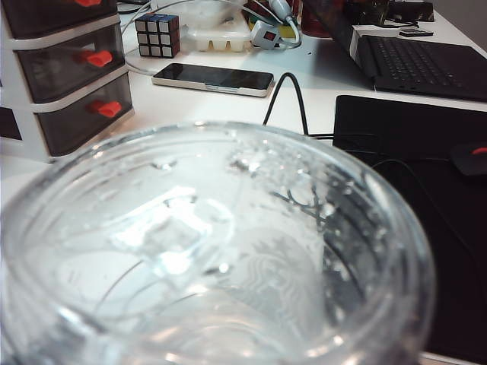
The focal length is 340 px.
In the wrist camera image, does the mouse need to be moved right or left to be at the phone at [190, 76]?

Left.

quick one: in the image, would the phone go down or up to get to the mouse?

Down.

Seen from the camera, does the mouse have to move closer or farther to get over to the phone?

Farther.

